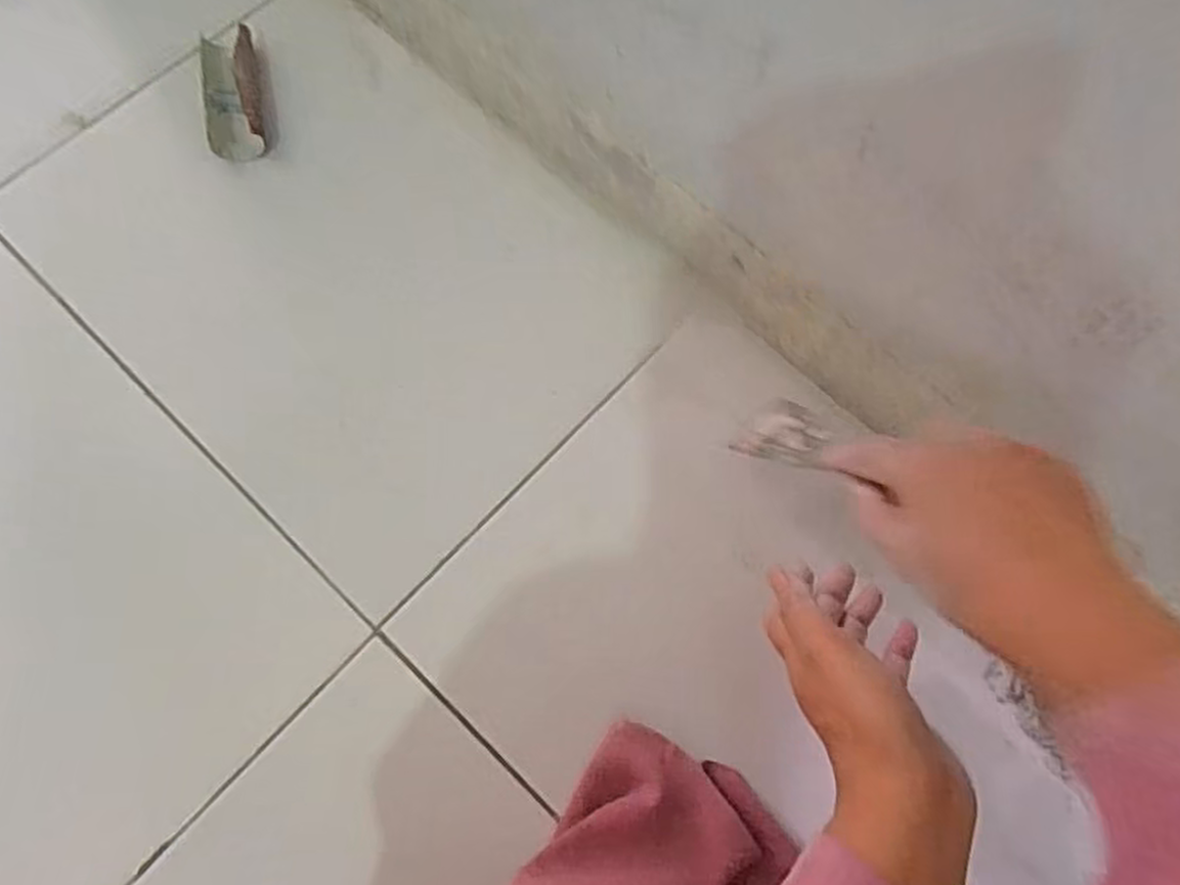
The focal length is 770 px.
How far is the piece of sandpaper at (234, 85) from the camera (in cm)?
54.2
